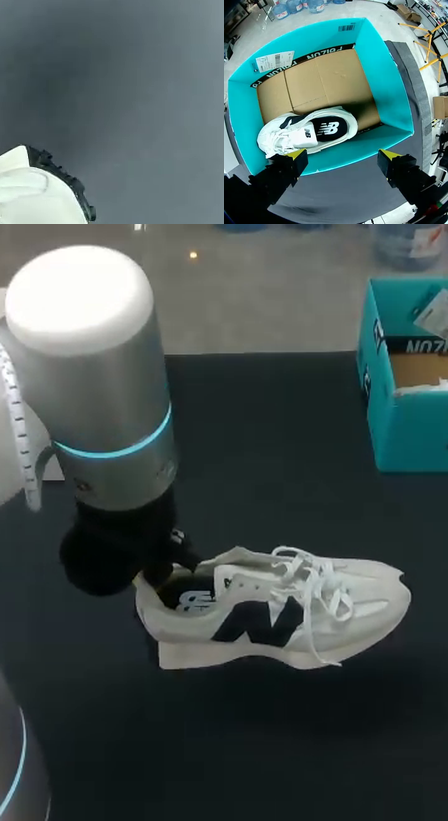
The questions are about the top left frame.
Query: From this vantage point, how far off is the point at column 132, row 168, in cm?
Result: 27.4 centimeters
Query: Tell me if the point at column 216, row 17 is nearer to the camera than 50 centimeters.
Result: Yes
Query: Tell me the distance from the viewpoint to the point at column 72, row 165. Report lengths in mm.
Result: 258 millimeters
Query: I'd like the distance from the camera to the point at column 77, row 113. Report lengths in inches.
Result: 10.4 inches
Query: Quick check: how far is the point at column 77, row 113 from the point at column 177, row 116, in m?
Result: 0.140 meters
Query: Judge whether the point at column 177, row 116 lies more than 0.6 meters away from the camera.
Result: No
